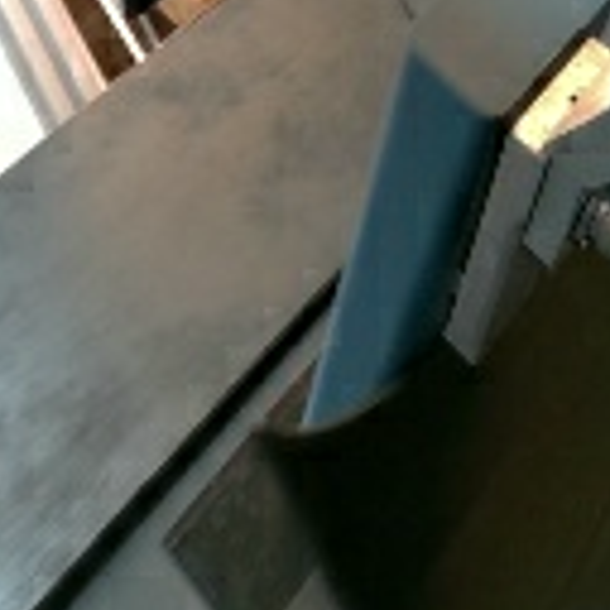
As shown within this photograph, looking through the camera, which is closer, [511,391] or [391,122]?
[391,122]

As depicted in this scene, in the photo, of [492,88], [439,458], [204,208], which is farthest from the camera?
[204,208]

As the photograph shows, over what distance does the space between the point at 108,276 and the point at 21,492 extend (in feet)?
0.354

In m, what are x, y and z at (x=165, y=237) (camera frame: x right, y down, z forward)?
(-0.083, -0.030, 0.442)

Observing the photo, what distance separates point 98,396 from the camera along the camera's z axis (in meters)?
0.387

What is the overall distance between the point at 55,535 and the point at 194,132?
0.726 feet

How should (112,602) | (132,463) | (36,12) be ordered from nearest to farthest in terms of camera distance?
1. (112,602)
2. (132,463)
3. (36,12)

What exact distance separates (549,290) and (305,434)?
0.247ft

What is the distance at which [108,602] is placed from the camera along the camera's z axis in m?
0.323

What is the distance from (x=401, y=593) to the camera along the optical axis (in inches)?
6.26

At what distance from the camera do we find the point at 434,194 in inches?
4.87

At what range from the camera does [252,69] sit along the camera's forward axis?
520 millimetres

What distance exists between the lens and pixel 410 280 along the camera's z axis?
0.145 metres

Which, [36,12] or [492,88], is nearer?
[492,88]

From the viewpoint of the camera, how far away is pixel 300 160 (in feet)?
1.566

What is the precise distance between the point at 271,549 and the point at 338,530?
0.309ft

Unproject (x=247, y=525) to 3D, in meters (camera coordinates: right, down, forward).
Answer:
(-0.019, 0.053, 0.242)

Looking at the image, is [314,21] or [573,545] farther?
[314,21]

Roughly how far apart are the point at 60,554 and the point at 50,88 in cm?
30.2

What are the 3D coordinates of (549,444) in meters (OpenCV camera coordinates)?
(0.059, 0.025, 0.187)

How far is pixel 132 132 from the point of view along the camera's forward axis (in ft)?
1.596

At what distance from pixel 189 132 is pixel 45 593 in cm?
24.2

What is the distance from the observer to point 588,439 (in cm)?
19.5
